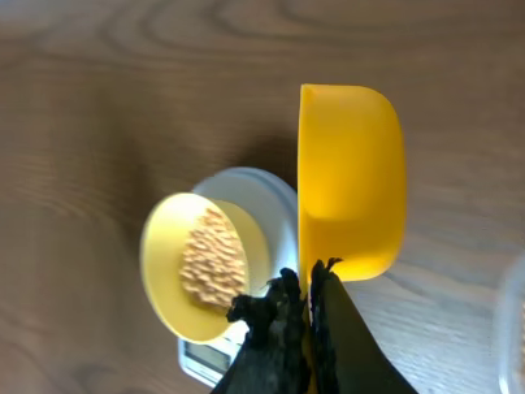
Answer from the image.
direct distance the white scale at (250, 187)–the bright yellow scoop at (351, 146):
0.254 meters
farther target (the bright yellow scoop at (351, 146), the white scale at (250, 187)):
The white scale
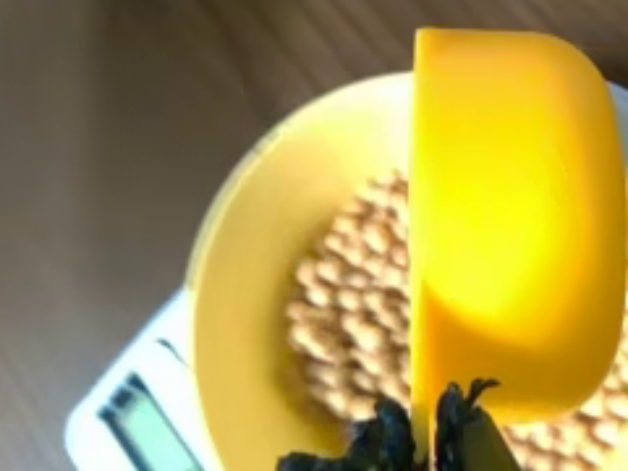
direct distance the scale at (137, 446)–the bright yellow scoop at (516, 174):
0.221 meters
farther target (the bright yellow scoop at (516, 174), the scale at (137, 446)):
The scale
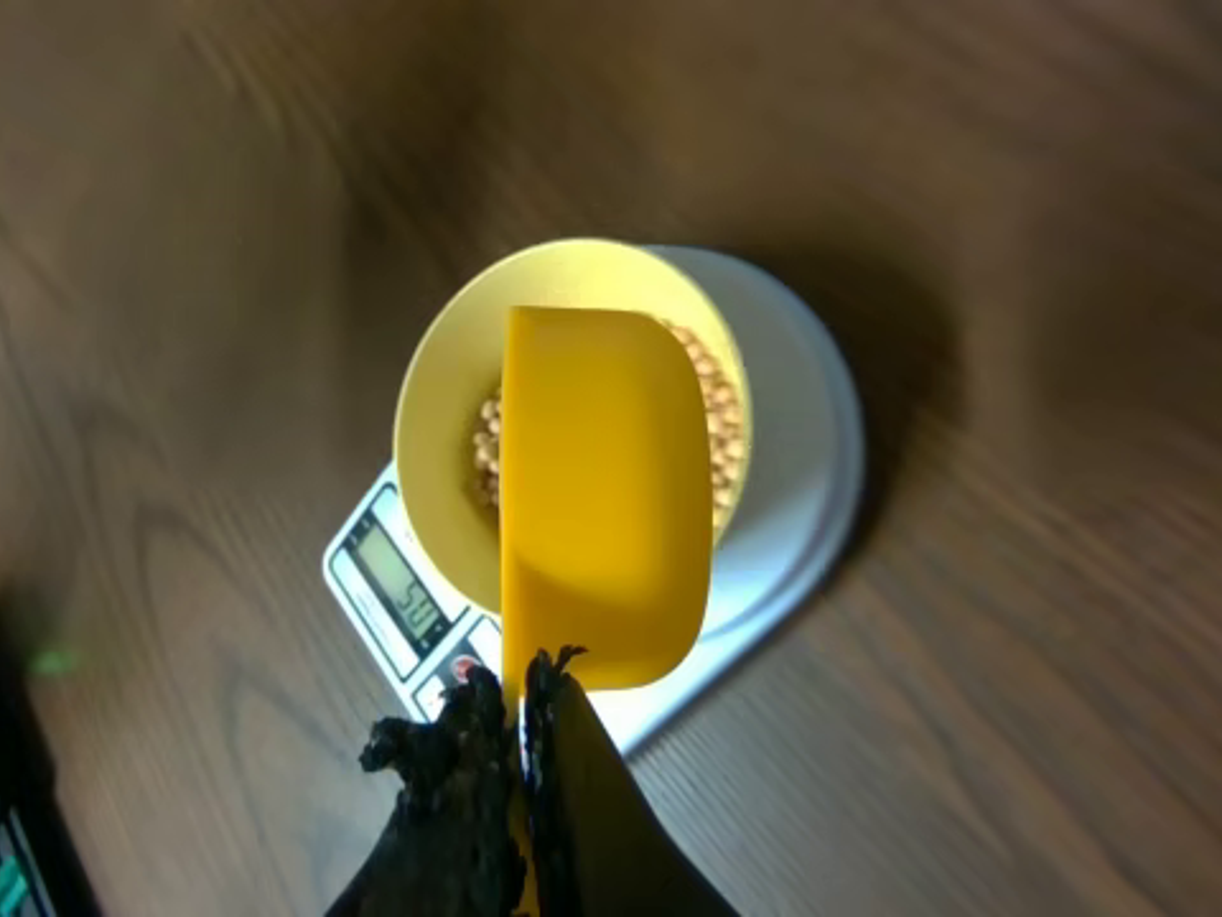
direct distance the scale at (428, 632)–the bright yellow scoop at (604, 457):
0.244 meters
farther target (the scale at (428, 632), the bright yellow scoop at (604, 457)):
The scale
